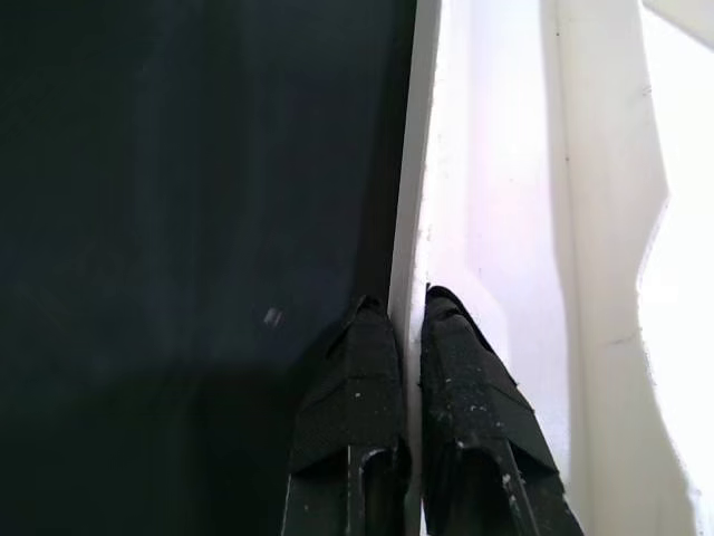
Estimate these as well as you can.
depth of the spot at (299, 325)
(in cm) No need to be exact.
The camera is 11 centimeters from the spot at (299, 325).
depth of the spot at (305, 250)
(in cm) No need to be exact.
The camera is 12 centimeters from the spot at (305, 250).
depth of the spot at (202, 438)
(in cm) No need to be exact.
The camera is 10 centimeters from the spot at (202, 438).
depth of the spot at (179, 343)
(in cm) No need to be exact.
The camera is 10 centimeters from the spot at (179, 343).
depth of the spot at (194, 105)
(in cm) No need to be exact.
The camera is 12 centimeters from the spot at (194, 105).
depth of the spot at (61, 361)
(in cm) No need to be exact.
The camera is 9 centimeters from the spot at (61, 361).
